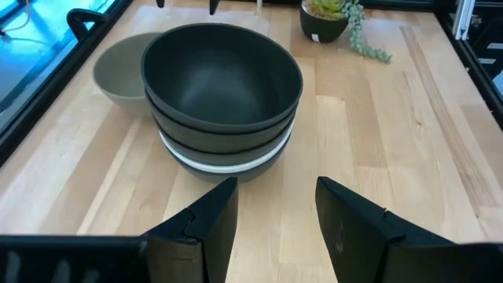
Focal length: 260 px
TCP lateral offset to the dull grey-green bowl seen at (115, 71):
Left: 219 millimetres.
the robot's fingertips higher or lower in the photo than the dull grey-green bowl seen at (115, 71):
Lower.
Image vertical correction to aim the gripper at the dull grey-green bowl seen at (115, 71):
Up.
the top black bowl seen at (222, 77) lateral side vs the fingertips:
Left.
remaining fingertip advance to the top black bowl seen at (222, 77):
213 millimetres.
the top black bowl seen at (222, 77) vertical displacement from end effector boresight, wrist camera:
Up: 26 millimetres.
